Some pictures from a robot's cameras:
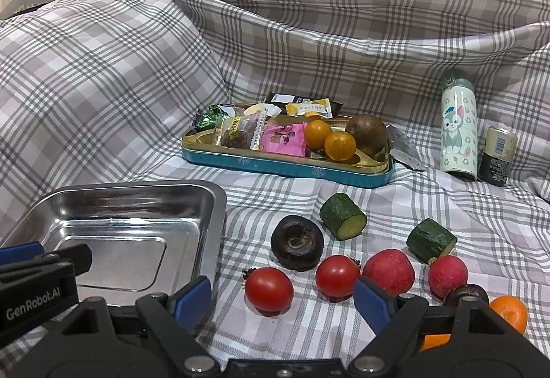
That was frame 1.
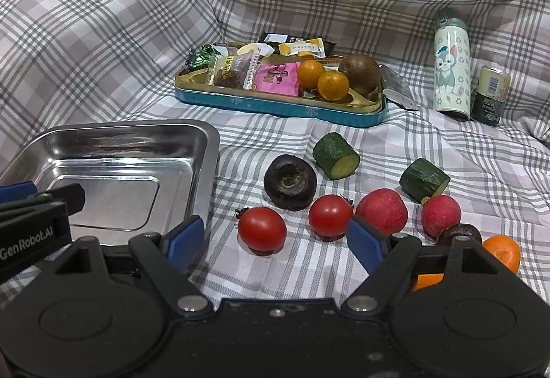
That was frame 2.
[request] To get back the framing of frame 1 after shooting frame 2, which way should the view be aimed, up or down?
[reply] up
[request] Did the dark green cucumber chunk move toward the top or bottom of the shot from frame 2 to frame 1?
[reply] bottom
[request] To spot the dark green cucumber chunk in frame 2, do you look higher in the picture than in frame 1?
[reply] yes
